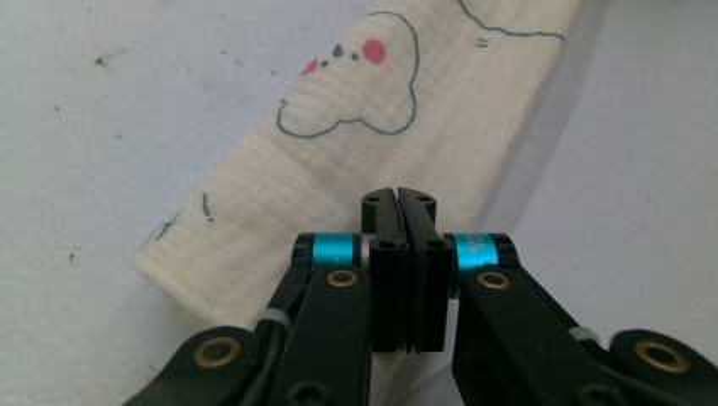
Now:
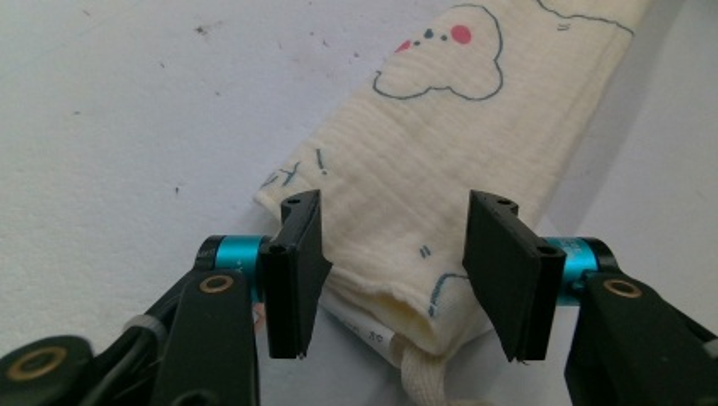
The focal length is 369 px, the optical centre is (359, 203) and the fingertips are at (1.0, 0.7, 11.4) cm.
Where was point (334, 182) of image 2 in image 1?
[224, 228]
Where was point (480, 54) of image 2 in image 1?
[394, 77]
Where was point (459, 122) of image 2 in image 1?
[371, 162]
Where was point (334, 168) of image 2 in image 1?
[223, 213]
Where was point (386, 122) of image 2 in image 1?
[292, 167]
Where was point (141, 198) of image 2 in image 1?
[31, 271]
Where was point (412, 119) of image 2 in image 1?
[321, 162]
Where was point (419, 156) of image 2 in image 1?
[329, 203]
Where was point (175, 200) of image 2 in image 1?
[69, 269]
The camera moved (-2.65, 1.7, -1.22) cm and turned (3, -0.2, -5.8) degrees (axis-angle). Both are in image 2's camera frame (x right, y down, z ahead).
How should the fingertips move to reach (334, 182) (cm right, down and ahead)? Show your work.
In image 1: (224, 228)
Lens distortion: small
Without the rotation = (224, 228) rotated by (-3, 0.2, 5.8) degrees = (222, 234)
Shift in x = 222 - 334 = -112 px
Pixels from centre = 222 - 359 = -137 px
Depth = (focal length * move right - pixels from centre * move ahead) / shift = (369 * (-2.65) - (-137) * (-1.22)) / (-112) = (-977.85 - 167.14) / (-112) = -1144.99 / (-112) = 10.2 cm
Right of the camera = (x - centre x) * depth / focal length = (334 - 359) * 10.2 / 369 = -0.7 cm
Down from the camera = (y - centre y) * depth / focal length = (182 - 203) * 10.2 / 369 = -0.6 cm
From the fingertips = (right, down, depth) - fingertips = (-0.7, -0.6, 10.2) - (1.0, 0.7, 11.4) = (-1.7, -1.3, -1.2) cm
Would closing now pinch that exact spot? maybe
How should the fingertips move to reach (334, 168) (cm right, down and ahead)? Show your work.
In image 1: (223, 213)
Lens distortion: small
Without the rotation = (223, 213) rotated by (-3, 0.2, 5.8) degrees = (223, 219)
Shift in x = 223 - 334 = -111 px
Pixels from centre = 223 - 359 = -136 px
Depth = (focal length * move right - pixels from centre * move ahead) / shift = (369 * (-2.65) - (-136) * (-1.22)) / (-111) = (-977.85 - 165.92) / (-111) = -1143.77 / (-111) = 10.3 cm
Right of the camera = (x - centre x) * depth / focal length = (334 - 359) * 10.3 / 369 = -0.7 cm
Down from the camera = (y - centre y) * depth / focal length = (168 - 203) * 10.3 / 369 = -1.0 cm
From the fingertips = (right, down, depth) - fingertips = (-0.7, -1.0, 10.3) - (1.0, 0.7, 11.4) = (-1.7, -1.7, -1.1) cm
Would closing now pinch that exact spot? no
